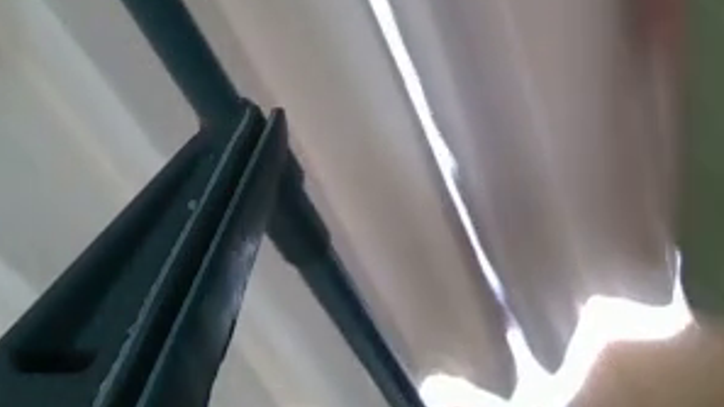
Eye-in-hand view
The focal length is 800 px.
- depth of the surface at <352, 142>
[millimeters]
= 679
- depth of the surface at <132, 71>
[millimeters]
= 593
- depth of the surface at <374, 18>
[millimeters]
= 600
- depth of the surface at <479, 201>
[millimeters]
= 765
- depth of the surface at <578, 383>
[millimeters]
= 1025
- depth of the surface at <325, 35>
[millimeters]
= 603
